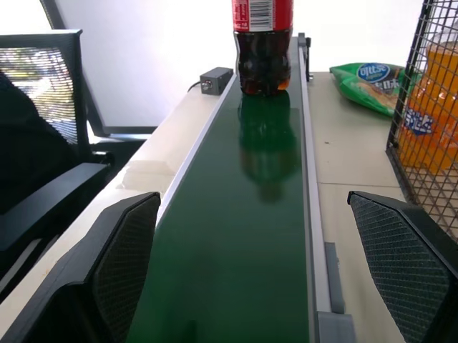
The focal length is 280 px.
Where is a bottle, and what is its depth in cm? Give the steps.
Pixel: (262, 21)
Opposite edges: (237, 47), (288, 47)
Apparent size = 288 - 237 = 51 px
Physical size ≈ 5.4 cm
Distance = focal length × physical size / apparent size = 280 × 5.4 / 51 = 29.6 cm
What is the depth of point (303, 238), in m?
0.14
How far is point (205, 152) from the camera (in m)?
0.23
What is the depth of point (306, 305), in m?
0.12
